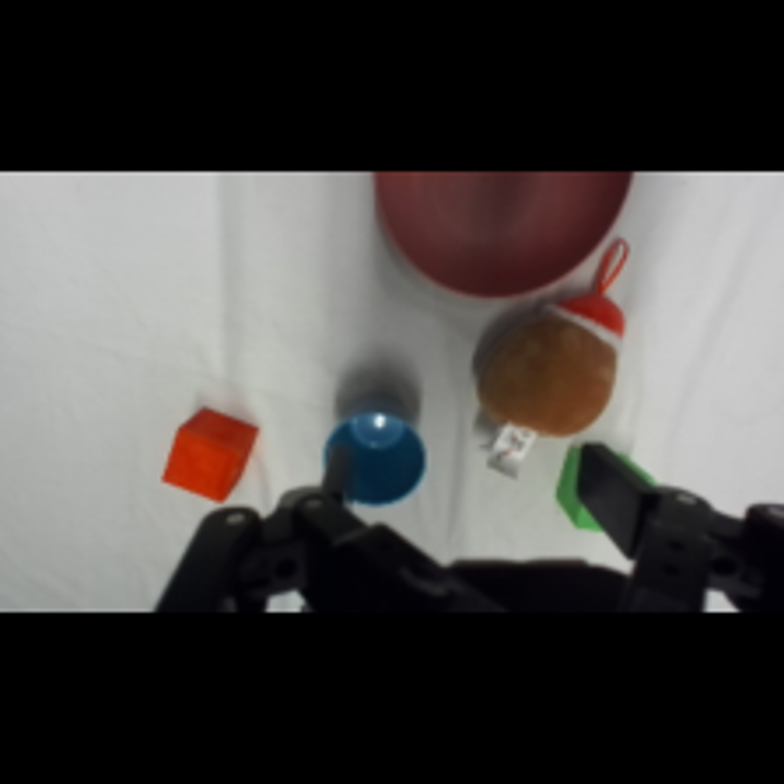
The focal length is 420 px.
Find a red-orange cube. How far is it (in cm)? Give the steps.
Location: (211, 453)
Endpoints: (197, 490), (223, 418)
Size in pixels = √((223 - 197)² + (490 - 418)²) = 77 px
Physical size ≈ 6.7 cm
Distance from the camera = focal length · physical size / size in pixels = 420 · 6.7 / 77 = 36.5 cm
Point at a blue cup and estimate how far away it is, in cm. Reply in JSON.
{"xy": [386, 456], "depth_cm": 39.5}
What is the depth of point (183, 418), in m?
0.40
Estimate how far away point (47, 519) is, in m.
0.43
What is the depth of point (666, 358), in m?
0.38
